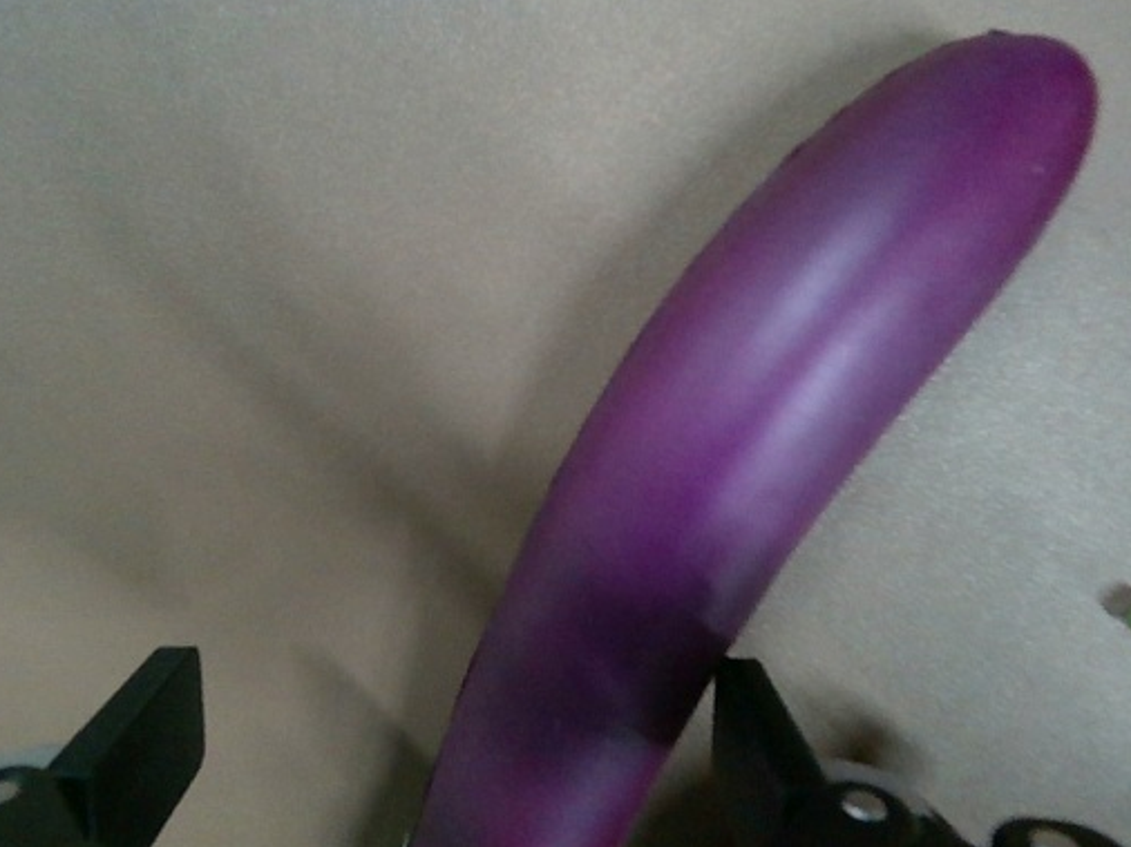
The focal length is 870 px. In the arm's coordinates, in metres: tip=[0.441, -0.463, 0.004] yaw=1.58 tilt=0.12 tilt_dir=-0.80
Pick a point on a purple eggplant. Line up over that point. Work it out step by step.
Purple eggplant: pixel (854, 267)
Where the gripper would land: (457, 705)
Offset right in the picture ≈ 0.062 m
Offset up in the picture ≈ 0.083 m
Picture right, in the arm's axes = (cos(yaw), sin(yaw)) = (cos(1.58), sin(1.58)) = (-0.009, 1.000)
Picture up, in the arm's axes = (-sin(yaw), cos(yaw)) = (-1.000, -0.009)
Move = offset right * picture right + offset up * picture up = 0.062 * (-0.009, 1.000) + 0.083 * (-1.000, -0.009) = (-0.084, 0.061) m
Goal = tip + move = (0.441, -0.463) + (-0.084, 0.061) = (0.357, -0.402) m
Distance to move = sqrt((-0.084)^2 + 0.061^2) = 0.104 m
Lined up already (within 0.02 m)? 0.104 >= 0.02, so no
